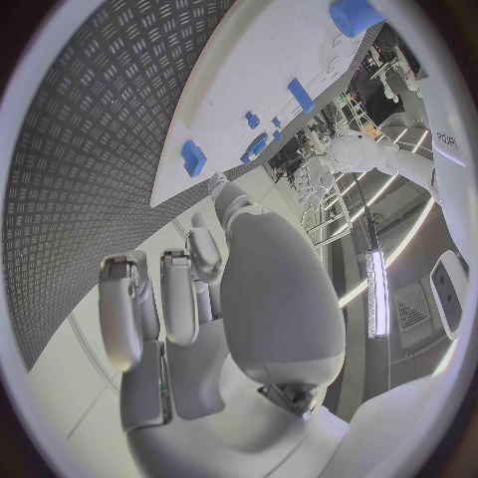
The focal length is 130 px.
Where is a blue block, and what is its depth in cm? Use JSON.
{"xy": [194, 159], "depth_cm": 12.1}
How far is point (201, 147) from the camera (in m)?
0.151
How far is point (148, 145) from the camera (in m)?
0.091
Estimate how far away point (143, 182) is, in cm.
12.3
